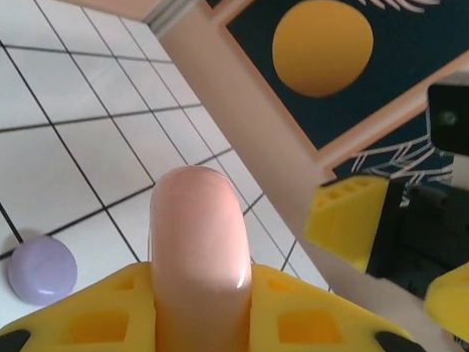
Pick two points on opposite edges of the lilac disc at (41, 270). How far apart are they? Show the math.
Real size ≈ 4.7 cm
Endpoints: (11, 286), (73, 255)
Apparent size = √((73 - 11)² + (286 - 255)²) = 69 px
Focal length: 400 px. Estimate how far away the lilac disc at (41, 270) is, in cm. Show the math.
Distance from the camera = focal length · real size / apparent size = 400 · 4.7 / 69 = 27.2 cm
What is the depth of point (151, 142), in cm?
52.4
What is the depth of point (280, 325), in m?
0.069
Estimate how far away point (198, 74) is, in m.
0.827
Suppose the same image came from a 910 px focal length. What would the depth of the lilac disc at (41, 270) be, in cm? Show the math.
Distance from the camera = focal length · real size / apparent size = 910 · 4.7 / 69 = 62.0 cm
